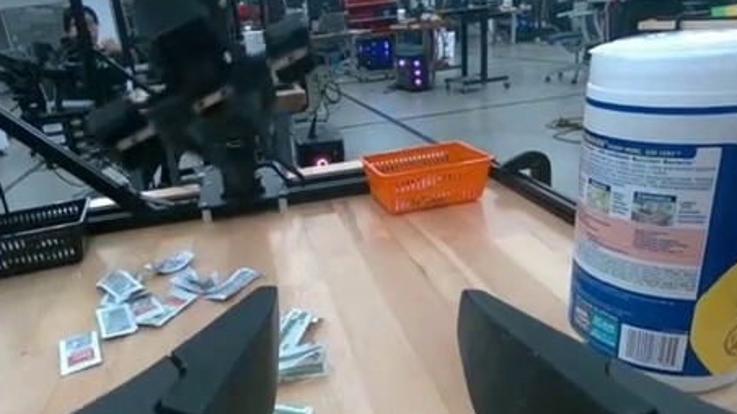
How far into the scene is the point at x=625, y=312, counting from the camera? Give it in feet. No need to be exact. Just the number. Answer: 1
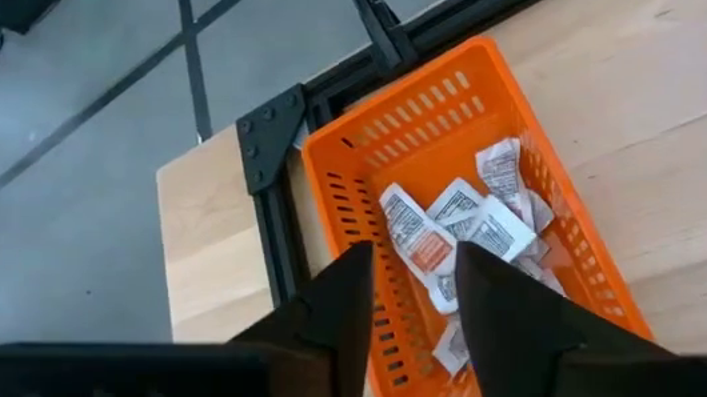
How far into the scene is the point at x=30, y=73, counting from the camera? Give it in feet. No need to be exact. Just the number. Answer: 8
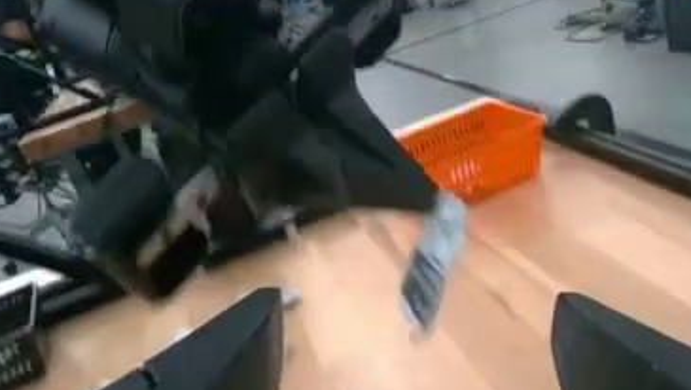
How far into the scene is the point at x=585, y=148, counting from the camera? Give it in feet. No need to be exact. Just the number. Answer: 2
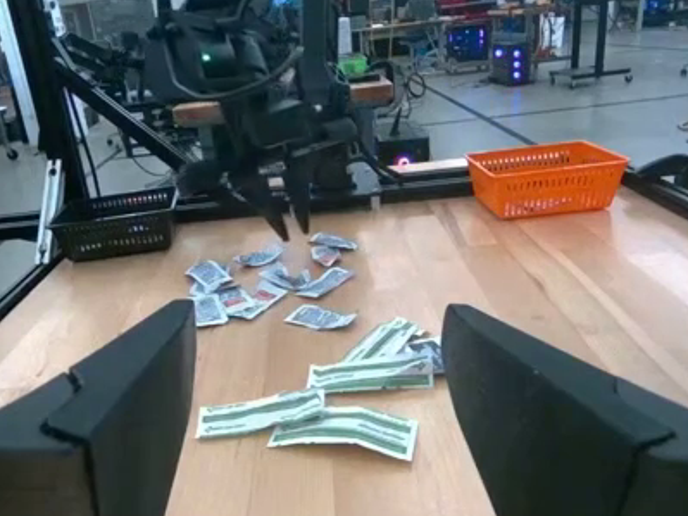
How far into the scene is the point at x=426, y=111, counting from the camera? Give it in feet. No need to be exact. Just the number. Answer: 13
